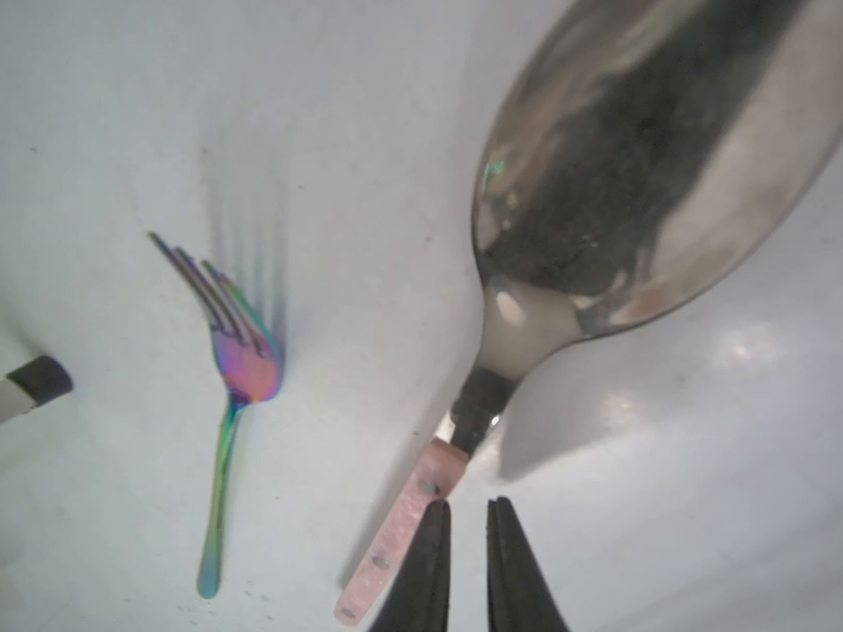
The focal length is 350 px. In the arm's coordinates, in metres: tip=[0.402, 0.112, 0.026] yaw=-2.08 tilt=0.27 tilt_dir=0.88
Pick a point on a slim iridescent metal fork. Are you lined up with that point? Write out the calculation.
Slim iridescent metal fork: at (246, 352)
Going straight down, the gripper lands at: (485, 487)
Error right in the picture: about -0.073 m
Error up in the picture: about 0.032 m
Picture right, in the arm's axes = (cos(yaw), sin(yaw)) = (cos(-2.08), sin(-2.08)) = (-0.487, -0.873)
Picture up, in the arm's axes = (-sin(yaw), cos(yaw)) = (0.873, -0.487)
Move = error right * picture right + error up * picture up = -0.073 * (-0.487, -0.873) + 0.032 * (0.873, -0.487) = (0.063, 0.048) m
New position = tip + move = (0.402, 0.112) + (0.063, 0.048) = (0.465, 0.160) m
Distance to move = sqrt(0.063^2 + 0.048^2) = 0.079 m
Lined up (within 0.02 m)? 0.079 >= 0.02, so no
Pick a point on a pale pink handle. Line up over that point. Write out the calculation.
Pale pink handle: at (439, 468)
Going straight down, the gripper lands at: (485, 487)
Error right in the picture: about -0.009 m
Error up in the picture: about 0.016 m
Picture right, in the arm's axes = (cos(yaw), sin(yaw)) = (cos(-2.08), sin(-2.08)) = (-0.487, -0.873)
Picture up, in the arm's axes = (-sin(yaw), cos(yaw)) = (0.873, -0.487)
Move = error right * picture right + error up * picture up = -0.009 * (-0.487, -0.873) + 0.016 * (0.873, -0.487) = (0.018, 0.000) m
New position = tip + move = (0.402, 0.112) + (0.018, 0.000) = (0.420, 0.112) m
Distance to move = sqrt(0.018^2 + 0.000^2) = 0.018 m
Already lined up (within 0.02 m)? 0.018 < 0.02, so yes
